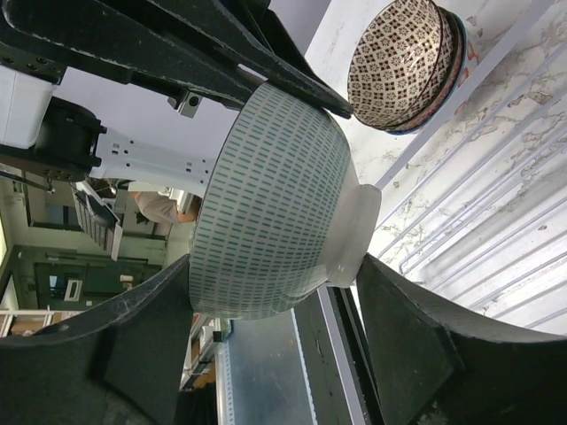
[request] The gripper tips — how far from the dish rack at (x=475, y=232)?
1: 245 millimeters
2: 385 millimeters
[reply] 1
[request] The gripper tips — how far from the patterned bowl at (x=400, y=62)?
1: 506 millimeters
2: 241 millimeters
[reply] 2
